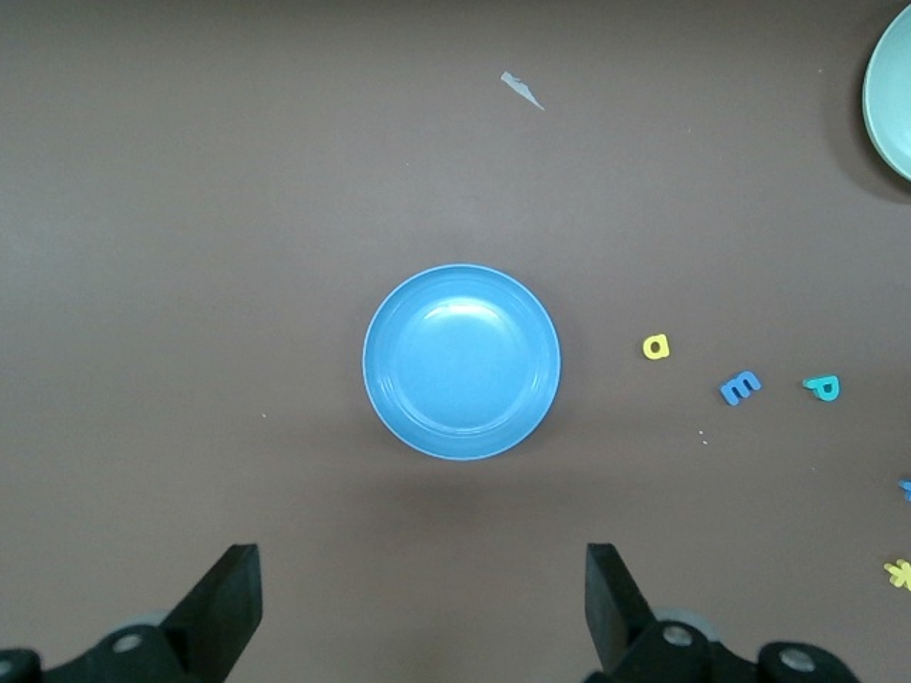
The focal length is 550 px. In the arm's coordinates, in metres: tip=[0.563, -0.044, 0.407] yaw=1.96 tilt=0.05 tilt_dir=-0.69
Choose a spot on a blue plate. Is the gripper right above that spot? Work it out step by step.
Blue plate: pixel (463, 364)
Where the gripper would land: (467, 363)
Error right in the picture: about -0.004 m
Error up in the picture: about -0.002 m
Picture right, in the arm's axes = (cos(yaw), sin(yaw)) = (cos(1.96), sin(1.96)) = (-0.379, 0.925)
Picture up, in the arm's axes = (-sin(yaw), cos(yaw)) = (-0.925, -0.379)
Move = error right * picture right + error up * picture up = -0.004 * (-0.379, 0.925) + (-0.002) * (-0.925, -0.379) = (0.003, -0.003) m
New position = tip + move = (0.563, -0.044) + (0.003, -0.003) = (0.566, -0.047) m
Length of the move = sqrt(0.003^2 + (-0.003)^2) = 0.004 m
Lined up (within 0.02 m)? 0.004 < 0.02, so yes
